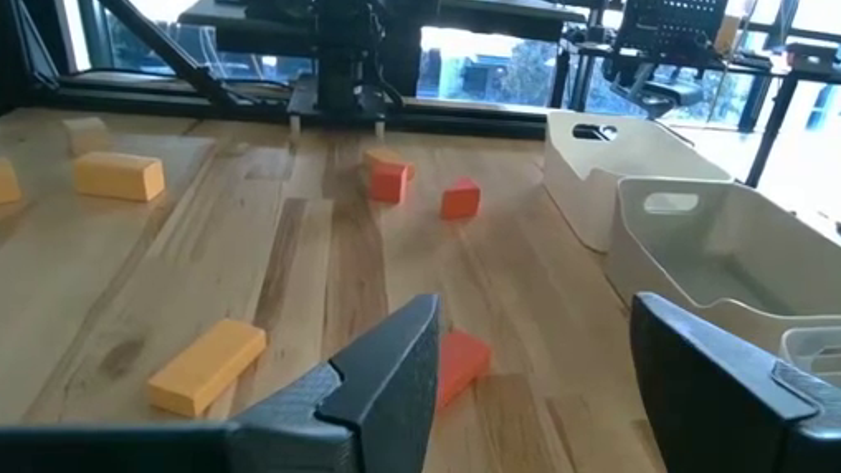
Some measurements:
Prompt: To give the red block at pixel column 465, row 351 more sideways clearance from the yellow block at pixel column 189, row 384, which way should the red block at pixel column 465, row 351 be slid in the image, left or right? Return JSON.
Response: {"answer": "right"}

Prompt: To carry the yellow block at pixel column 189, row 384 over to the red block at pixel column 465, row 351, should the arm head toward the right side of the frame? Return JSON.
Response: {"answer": "yes"}

